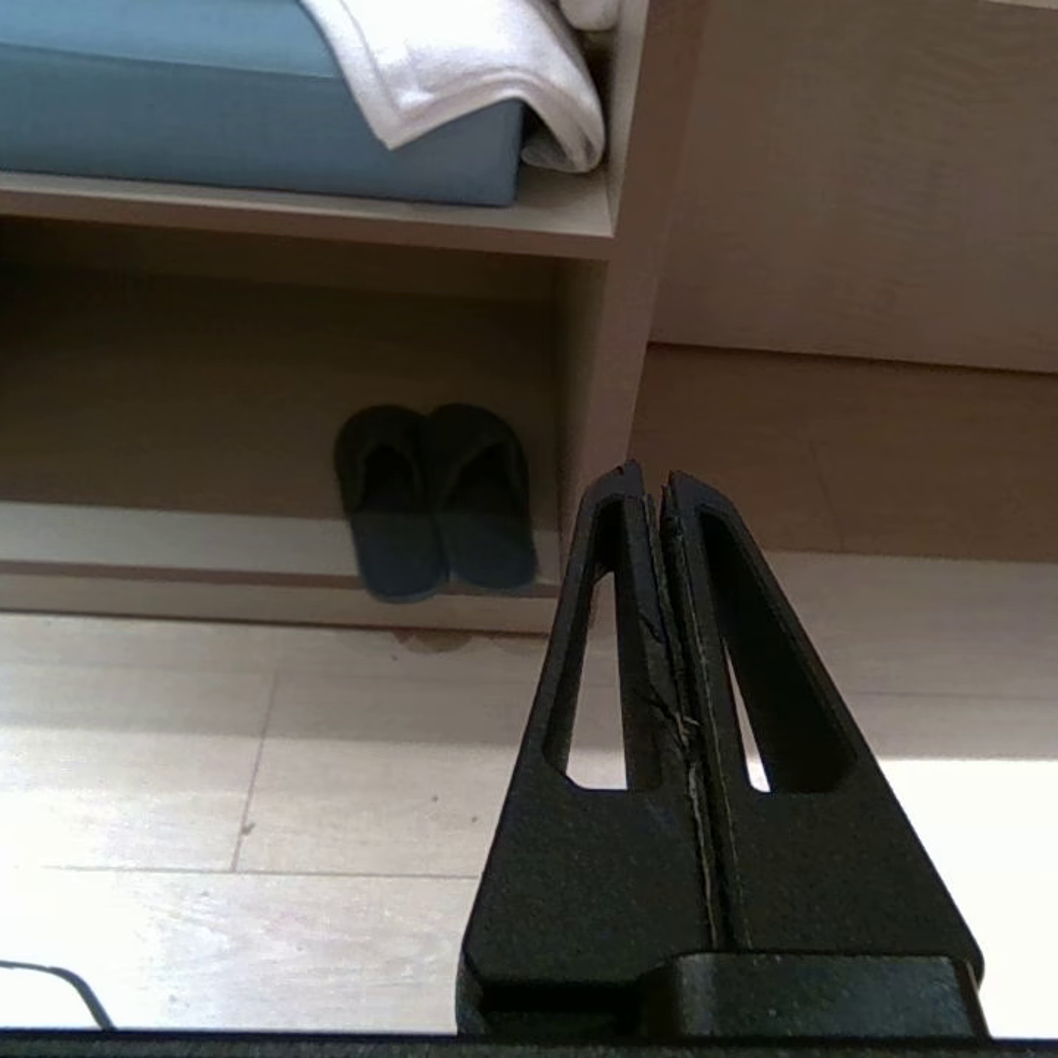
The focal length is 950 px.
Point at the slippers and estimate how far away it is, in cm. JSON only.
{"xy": [445, 501], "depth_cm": 91.2}
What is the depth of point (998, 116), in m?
1.107
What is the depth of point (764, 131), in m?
1.111
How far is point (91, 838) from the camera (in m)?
0.750
